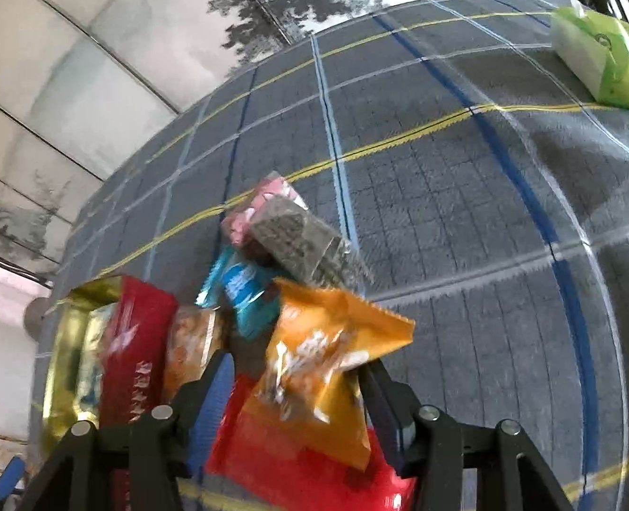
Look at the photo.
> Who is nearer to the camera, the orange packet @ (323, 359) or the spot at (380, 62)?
the orange packet @ (323, 359)
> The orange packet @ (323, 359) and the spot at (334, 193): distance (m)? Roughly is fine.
0.11 metres
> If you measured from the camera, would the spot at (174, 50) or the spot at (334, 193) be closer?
the spot at (334, 193)
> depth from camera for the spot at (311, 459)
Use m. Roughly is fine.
0.10 metres
